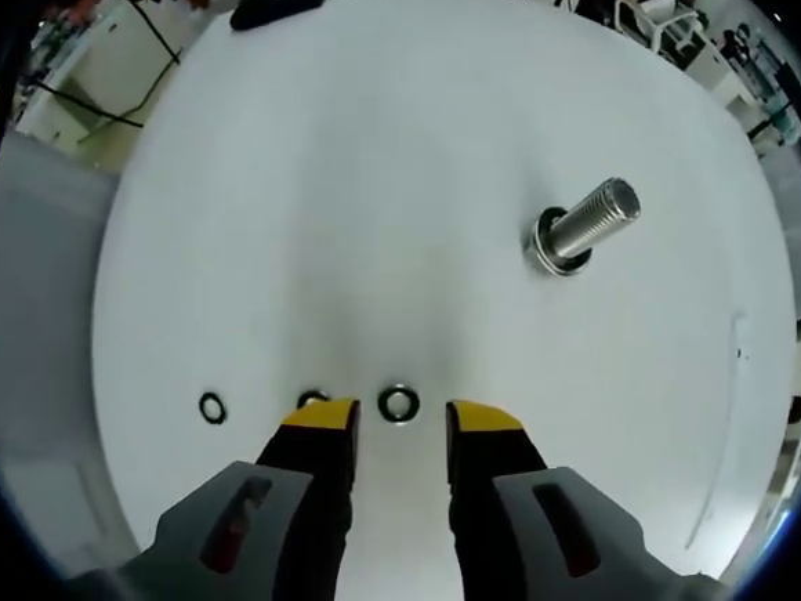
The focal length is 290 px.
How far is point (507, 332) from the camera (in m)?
0.136
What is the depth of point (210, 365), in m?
0.132
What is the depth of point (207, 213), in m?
0.153
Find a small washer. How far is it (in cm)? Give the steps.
Position in the image: (397, 401)
Opposite edges: (377, 404), (419, 404)
Size in pixels = 419 - 377 = 42 px
Actual size ≈ 1.9 cm
Distance from the camera = focal length * actual size / size in pixels = 290 * 1.9 / 42 = 13.1 cm
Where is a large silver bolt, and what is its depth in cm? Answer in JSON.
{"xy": [562, 238], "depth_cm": 12.0}
